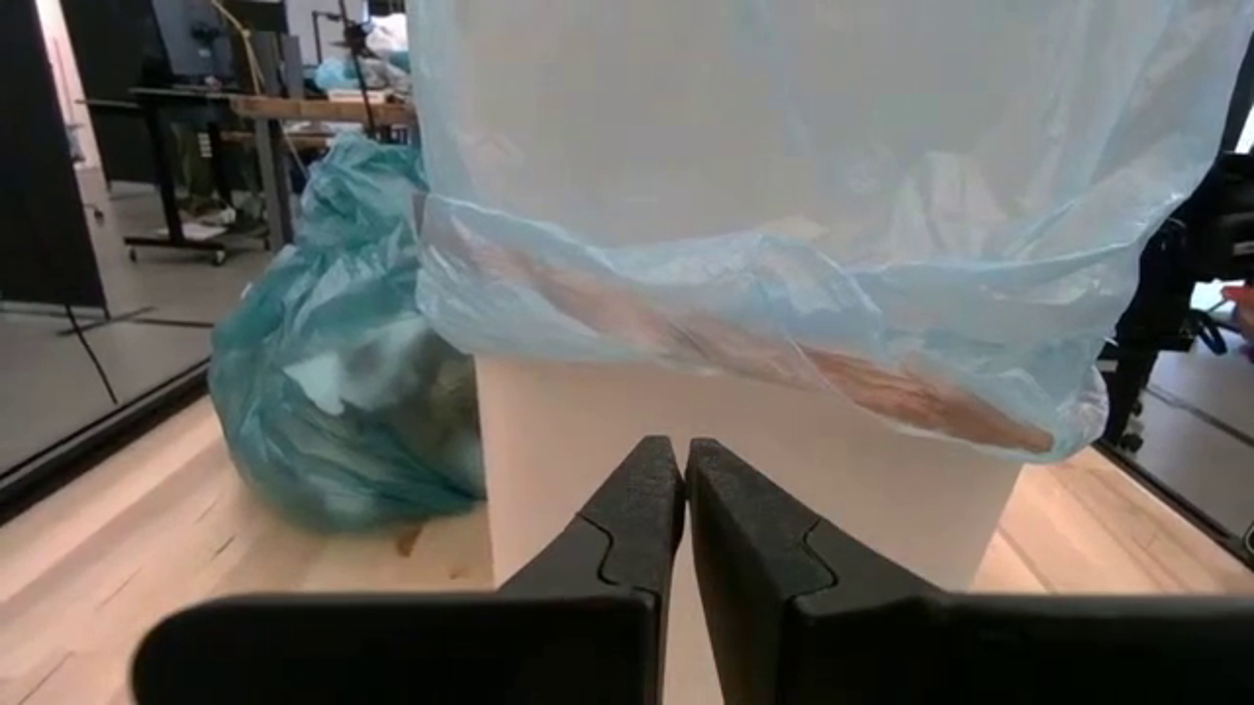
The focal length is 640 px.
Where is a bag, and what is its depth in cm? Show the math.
Pixel: (829, 196)
Opposite edges: (424, 230), (1153, 230)
Size in pixels = 1153 − 424 = 729 px
True size ≈ 18.3 cm
Distance from the camera = focal length × true size / size in pixels = 640 × 18.3 / 729 = 16.1 cm
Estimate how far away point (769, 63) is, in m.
0.15
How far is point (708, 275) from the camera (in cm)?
14.7
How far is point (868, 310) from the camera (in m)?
0.14
